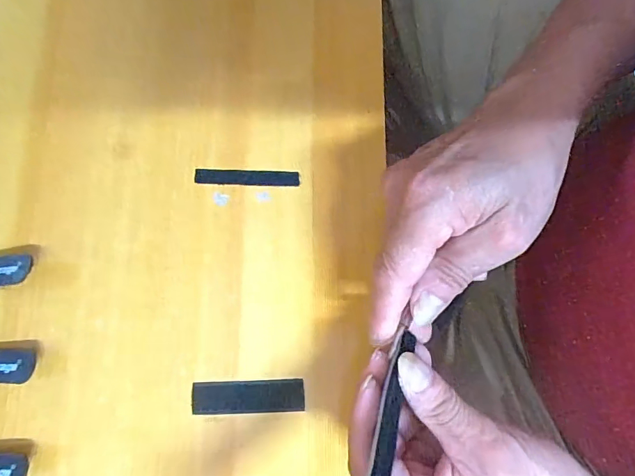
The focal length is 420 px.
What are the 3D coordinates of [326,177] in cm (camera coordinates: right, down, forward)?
(0.6, -4.2, 28.9)

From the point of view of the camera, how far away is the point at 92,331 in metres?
0.273

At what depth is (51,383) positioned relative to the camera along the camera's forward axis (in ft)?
0.876

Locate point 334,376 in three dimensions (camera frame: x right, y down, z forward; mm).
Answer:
(11, 88, 266)

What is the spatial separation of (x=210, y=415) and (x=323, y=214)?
0.147 meters

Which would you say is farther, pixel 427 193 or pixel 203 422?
pixel 203 422

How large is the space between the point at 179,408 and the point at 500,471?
7.28 inches

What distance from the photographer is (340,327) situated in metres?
0.274

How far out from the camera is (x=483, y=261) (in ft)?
0.663

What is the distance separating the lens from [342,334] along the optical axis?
0.894 ft

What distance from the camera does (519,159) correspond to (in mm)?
191

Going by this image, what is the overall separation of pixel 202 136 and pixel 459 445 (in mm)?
245

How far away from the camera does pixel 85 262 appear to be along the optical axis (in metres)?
0.281

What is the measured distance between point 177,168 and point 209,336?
0.118 metres

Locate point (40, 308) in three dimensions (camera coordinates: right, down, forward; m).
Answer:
(-0.181, 0.046, 0.275)

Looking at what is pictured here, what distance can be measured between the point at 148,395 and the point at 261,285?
98 mm

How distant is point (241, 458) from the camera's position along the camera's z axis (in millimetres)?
258

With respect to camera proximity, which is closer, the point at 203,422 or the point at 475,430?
the point at 475,430

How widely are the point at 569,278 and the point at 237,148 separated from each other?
0.756 feet

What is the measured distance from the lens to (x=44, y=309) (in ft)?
0.903

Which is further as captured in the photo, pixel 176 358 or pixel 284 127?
pixel 284 127
